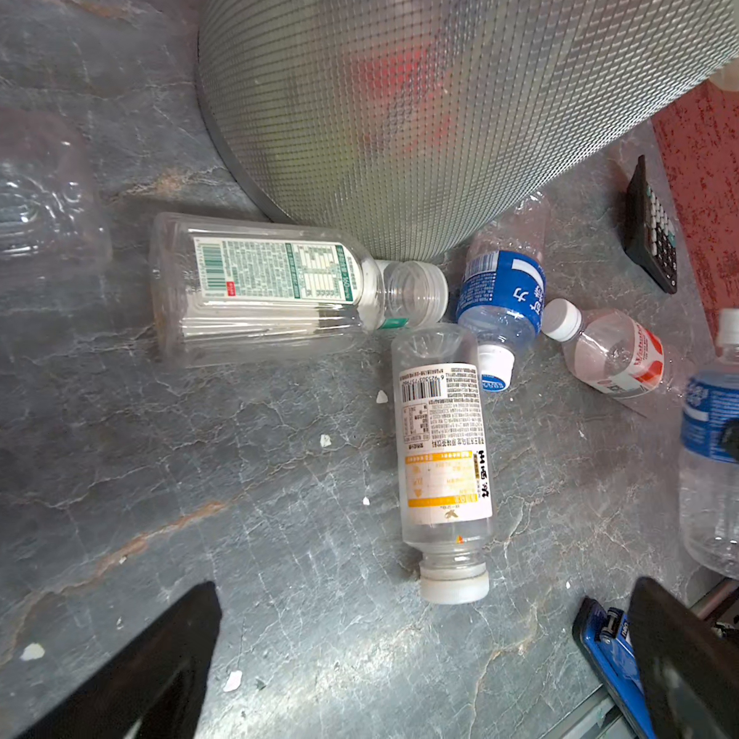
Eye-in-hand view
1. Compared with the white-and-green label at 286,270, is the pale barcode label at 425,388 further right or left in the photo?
right
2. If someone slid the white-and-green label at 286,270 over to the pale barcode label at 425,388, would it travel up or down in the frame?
down
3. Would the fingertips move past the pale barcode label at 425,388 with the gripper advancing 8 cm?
no
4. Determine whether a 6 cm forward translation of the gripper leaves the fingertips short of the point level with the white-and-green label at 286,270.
yes
